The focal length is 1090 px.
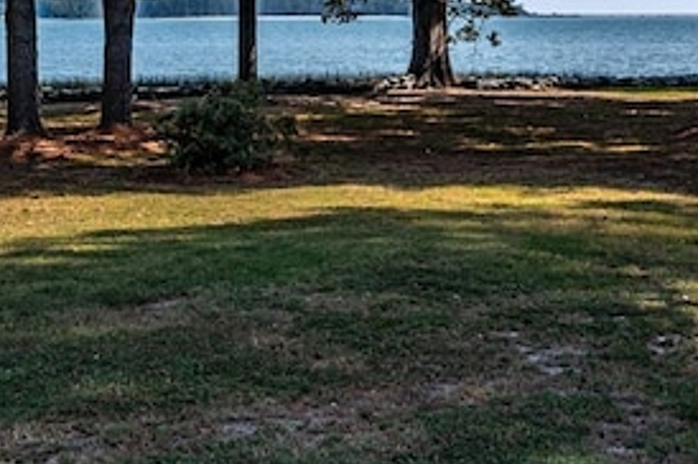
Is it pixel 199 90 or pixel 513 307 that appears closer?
pixel 513 307

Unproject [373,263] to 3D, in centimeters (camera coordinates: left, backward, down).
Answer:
(-14, -636, 18)

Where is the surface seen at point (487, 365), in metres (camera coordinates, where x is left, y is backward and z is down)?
(-0.57, -4.63, 0.54)

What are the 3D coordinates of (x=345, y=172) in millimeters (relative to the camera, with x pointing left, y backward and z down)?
(43, -10869, -603)

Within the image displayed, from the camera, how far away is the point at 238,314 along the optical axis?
5.33 metres

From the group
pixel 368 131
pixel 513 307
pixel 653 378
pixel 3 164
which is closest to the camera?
pixel 653 378

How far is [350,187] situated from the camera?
9791 millimetres

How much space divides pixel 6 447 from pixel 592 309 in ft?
9.73

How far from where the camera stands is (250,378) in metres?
4.44

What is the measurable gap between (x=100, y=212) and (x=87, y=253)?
1.61m

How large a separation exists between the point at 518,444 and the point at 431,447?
29 cm

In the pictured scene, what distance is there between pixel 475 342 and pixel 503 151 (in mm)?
7882

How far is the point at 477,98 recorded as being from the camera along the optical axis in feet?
65.4

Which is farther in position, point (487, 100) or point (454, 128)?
point (487, 100)

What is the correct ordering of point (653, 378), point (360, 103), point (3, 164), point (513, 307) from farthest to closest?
point (360, 103) > point (3, 164) > point (513, 307) > point (653, 378)

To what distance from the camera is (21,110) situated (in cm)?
1208

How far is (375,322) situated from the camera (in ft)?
17.1

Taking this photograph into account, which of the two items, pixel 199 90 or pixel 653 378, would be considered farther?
pixel 199 90

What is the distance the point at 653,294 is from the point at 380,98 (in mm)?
14577

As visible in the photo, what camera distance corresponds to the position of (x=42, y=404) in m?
4.12

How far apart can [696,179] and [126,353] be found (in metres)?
6.99

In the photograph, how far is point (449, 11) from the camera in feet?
82.1

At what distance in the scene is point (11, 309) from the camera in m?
5.41
